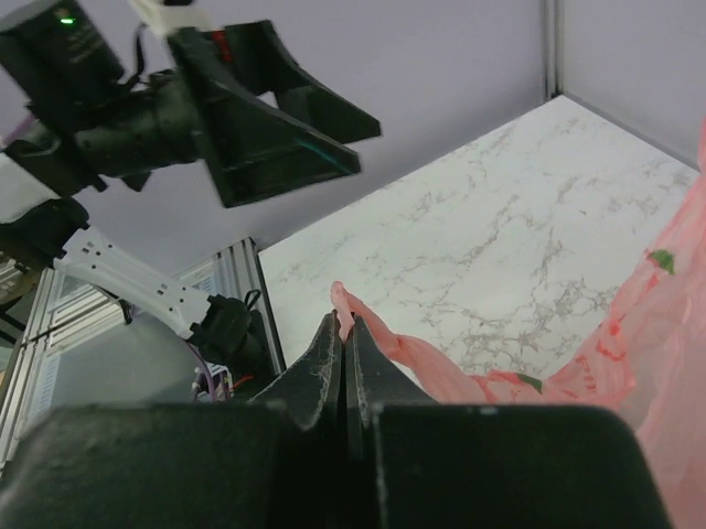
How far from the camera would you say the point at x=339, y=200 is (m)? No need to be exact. Its depth is about 0.95m.
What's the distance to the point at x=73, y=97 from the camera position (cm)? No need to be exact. I'd say 28cm.
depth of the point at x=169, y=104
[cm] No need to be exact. I'd say 29cm.
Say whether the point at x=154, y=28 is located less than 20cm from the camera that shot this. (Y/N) N
